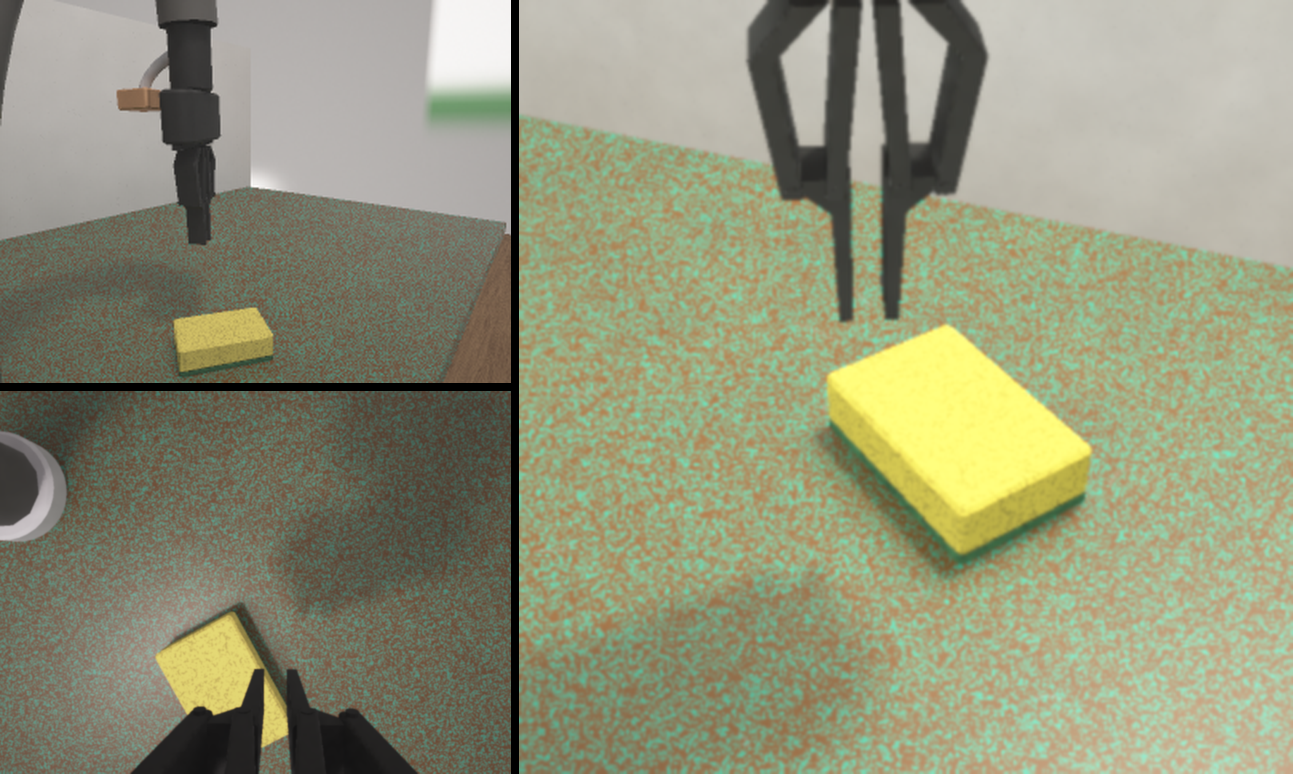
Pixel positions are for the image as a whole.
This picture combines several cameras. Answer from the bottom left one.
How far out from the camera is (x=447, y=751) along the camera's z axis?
0.287m

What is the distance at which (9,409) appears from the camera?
0.289 meters

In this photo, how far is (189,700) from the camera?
26.2cm

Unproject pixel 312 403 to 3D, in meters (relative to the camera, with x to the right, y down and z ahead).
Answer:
(0.050, -0.155, 0.276)

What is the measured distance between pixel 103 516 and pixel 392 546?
0.258 metres

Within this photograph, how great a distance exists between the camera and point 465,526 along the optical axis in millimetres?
276

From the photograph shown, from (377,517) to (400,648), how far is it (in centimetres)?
11.9

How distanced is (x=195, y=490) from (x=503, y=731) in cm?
35.4

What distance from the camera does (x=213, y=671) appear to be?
0.853 feet

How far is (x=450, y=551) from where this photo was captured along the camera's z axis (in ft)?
0.910

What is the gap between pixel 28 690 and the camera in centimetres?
30.3

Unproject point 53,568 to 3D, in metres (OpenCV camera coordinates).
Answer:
(-0.182, -0.013, 0.295)

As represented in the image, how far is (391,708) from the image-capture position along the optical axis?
28.8 centimetres

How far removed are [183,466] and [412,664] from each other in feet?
0.887
